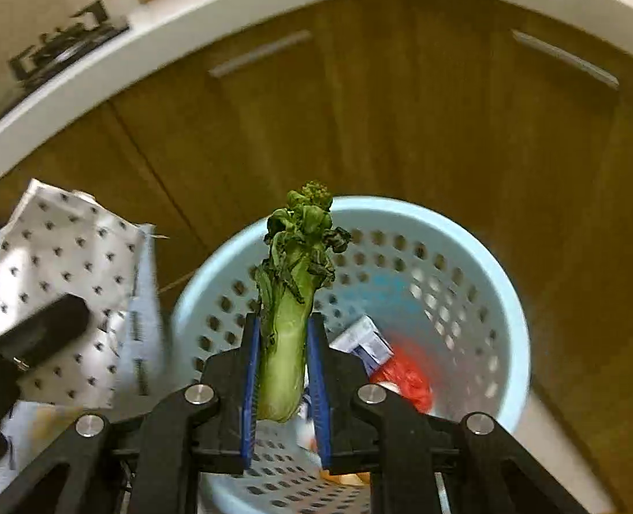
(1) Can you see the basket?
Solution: Yes.
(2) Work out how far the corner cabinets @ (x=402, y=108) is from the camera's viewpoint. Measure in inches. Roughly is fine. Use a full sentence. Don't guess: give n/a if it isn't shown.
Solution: From the lens, the corner cabinets @ (x=402, y=108) are about 23 in away.
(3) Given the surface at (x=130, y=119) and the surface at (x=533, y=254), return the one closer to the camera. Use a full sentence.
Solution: Comparing the surface at (x=130, y=119) and the surface at (x=533, y=254), the smaller distance from the camera belongs to the surface at (x=130, y=119).
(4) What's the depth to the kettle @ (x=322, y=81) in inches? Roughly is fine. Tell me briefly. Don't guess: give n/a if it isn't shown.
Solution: n/a
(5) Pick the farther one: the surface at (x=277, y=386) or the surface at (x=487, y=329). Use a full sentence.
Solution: Between the surface at (x=277, y=386) and the surface at (x=487, y=329), the greater distance from the camera belongs to the surface at (x=487, y=329).
